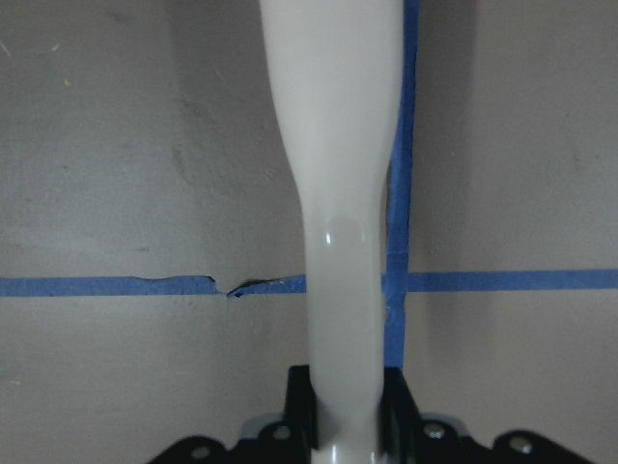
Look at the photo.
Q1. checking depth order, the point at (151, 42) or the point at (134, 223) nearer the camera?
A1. the point at (151, 42)

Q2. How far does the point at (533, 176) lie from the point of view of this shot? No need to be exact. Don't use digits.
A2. one hundred eighty-six millimetres

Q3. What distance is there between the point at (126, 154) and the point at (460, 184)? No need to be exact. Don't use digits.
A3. one hundred forty-one millimetres

